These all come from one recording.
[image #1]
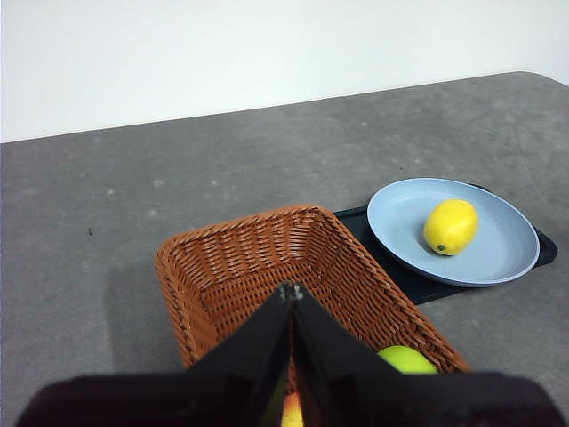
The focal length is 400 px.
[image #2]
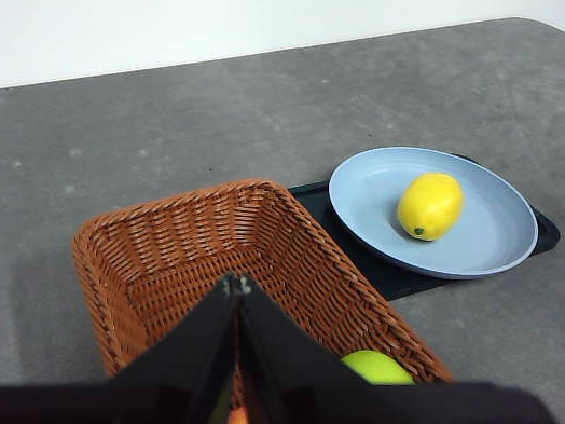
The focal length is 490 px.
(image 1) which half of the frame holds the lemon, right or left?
right
